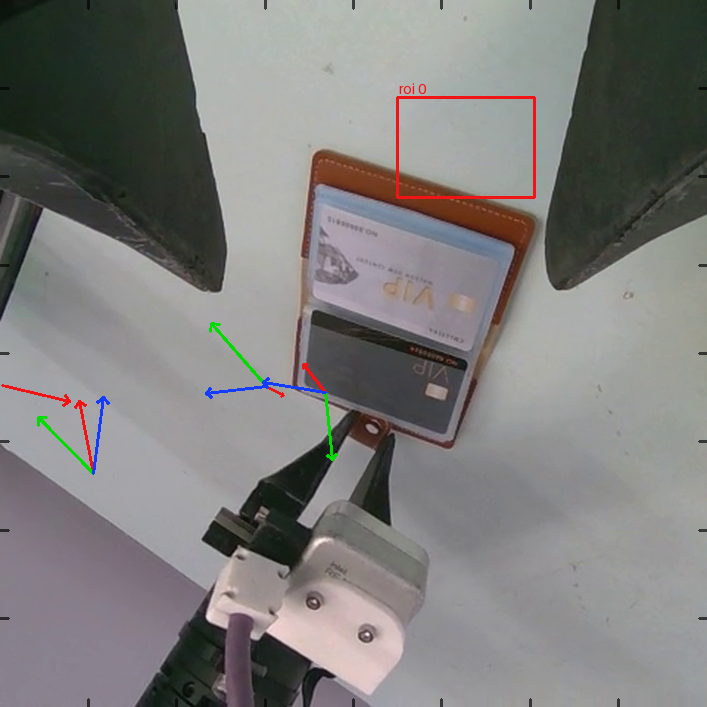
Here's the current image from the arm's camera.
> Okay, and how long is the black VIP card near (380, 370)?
About 0.091 m, I think.
